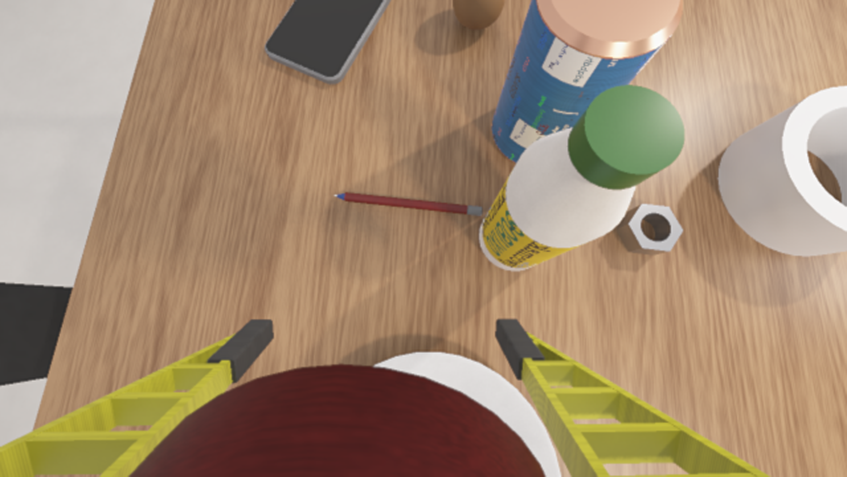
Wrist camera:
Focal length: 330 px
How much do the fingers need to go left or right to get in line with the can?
right: 87mm
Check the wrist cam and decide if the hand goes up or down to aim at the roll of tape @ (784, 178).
up
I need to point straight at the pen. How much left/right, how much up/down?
right: 10mm and up: 40mm
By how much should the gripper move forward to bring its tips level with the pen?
123mm
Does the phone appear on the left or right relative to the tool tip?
left
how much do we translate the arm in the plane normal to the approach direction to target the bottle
right: 69mm and up: 60mm
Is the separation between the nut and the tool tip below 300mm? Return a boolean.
true
